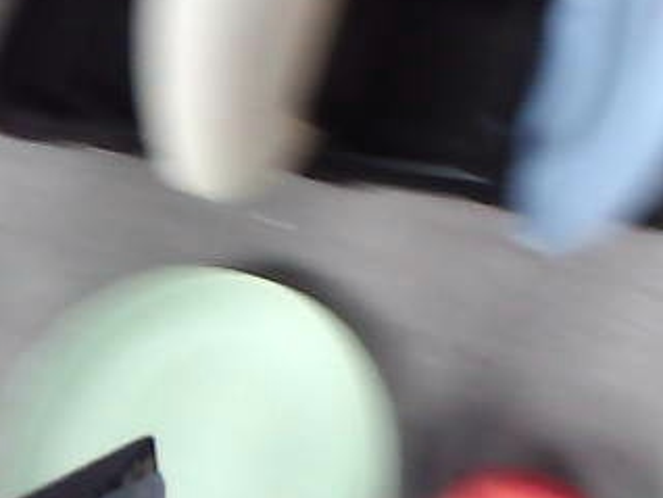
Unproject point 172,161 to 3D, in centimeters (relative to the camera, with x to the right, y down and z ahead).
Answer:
(-5.6, -3.1, 35.0)

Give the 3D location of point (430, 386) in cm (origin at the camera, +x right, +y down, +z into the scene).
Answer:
(4.4, 6.2, 41.7)

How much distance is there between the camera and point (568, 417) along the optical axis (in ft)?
1.26

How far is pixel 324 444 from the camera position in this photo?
0.42 meters

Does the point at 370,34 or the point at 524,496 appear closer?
the point at 524,496

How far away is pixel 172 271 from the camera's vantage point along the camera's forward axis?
49.6 centimetres

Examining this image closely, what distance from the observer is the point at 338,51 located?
428 mm

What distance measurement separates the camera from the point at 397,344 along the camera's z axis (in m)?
0.43

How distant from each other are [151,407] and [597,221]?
0.26 metres

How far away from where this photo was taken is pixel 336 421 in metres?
0.42

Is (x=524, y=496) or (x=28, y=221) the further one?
(x=28, y=221)

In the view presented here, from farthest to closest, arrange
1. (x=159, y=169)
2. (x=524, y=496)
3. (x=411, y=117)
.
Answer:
(x=159, y=169), (x=411, y=117), (x=524, y=496)

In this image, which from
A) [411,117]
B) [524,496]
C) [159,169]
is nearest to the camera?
[524,496]

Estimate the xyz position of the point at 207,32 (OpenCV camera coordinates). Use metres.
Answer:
(-0.039, -0.069, 0.313)

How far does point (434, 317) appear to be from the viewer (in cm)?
42.6

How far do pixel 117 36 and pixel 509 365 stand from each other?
0.810 ft

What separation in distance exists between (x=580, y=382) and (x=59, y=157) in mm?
319

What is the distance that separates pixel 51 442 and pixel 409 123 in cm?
23.1

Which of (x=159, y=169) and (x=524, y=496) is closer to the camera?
(x=524, y=496)

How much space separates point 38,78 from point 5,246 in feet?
0.31

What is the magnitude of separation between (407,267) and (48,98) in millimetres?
219

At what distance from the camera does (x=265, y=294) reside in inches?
17.47

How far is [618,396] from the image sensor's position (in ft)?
1.24
